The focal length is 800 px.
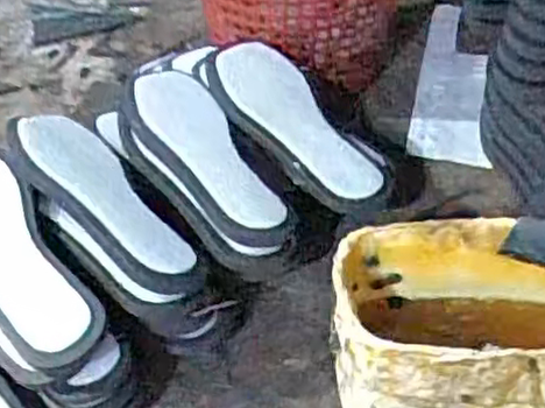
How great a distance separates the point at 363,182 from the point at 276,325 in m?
0.14

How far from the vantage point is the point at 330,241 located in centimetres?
64.8

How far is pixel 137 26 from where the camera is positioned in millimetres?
1013

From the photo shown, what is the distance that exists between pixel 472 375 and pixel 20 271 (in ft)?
1.05

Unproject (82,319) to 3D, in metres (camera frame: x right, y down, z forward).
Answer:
(-0.128, 0.078, 0.531)

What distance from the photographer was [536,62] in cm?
60.6

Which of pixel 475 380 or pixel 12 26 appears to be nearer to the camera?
pixel 475 380

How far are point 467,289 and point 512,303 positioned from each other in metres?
0.04

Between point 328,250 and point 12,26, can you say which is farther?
point 12,26

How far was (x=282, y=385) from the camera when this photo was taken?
612mm

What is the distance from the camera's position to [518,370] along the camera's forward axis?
18.98 inches

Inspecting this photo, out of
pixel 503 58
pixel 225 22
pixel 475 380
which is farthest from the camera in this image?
pixel 225 22

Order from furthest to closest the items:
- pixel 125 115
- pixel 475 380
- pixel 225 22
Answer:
pixel 225 22 > pixel 125 115 > pixel 475 380

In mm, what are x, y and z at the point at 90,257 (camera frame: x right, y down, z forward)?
(-133, 39, 581)

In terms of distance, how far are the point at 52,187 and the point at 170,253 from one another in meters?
0.11

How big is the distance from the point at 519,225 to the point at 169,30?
60.6 cm

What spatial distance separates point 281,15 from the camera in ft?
2.63

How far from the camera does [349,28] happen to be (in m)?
0.84

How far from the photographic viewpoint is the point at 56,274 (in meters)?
0.56

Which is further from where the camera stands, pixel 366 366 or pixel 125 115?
pixel 125 115

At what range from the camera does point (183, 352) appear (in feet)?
2.02

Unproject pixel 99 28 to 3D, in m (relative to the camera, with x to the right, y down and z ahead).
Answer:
(-0.215, -0.217, 1.004)

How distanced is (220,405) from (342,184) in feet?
0.65
